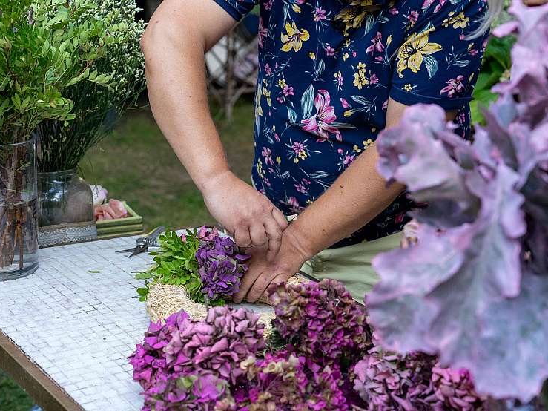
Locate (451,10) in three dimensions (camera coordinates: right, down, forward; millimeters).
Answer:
(317, -348, 1322)

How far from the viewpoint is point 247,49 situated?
718 centimetres

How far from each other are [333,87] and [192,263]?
472 millimetres

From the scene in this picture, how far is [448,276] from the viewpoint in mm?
558

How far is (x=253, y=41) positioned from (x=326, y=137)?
5.76 meters

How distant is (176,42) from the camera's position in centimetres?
153

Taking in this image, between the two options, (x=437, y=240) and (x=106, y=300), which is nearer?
(x=437, y=240)

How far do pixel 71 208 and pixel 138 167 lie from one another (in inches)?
163

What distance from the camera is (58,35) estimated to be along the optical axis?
1.41 m

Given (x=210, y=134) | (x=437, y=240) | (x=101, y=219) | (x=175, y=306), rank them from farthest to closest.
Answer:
(x=101, y=219) > (x=210, y=134) > (x=175, y=306) > (x=437, y=240)

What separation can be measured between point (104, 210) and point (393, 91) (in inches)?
35.4

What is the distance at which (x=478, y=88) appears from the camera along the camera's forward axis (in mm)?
3193

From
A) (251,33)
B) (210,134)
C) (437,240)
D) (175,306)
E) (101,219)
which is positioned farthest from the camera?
(251,33)

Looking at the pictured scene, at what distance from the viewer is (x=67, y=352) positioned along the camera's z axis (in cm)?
120

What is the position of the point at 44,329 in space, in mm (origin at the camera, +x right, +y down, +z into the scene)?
(-394, 214, 1283)

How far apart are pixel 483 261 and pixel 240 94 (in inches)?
273

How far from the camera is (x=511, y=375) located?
0.56 metres

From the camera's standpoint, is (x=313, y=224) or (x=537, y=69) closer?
(x=537, y=69)

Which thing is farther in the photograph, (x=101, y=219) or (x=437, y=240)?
(x=101, y=219)

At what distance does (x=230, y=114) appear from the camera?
6.90m

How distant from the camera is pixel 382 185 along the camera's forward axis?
53.9 inches

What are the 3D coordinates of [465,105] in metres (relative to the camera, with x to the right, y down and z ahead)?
(0.39, -0.20, 1.51)

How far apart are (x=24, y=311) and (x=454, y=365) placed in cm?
100
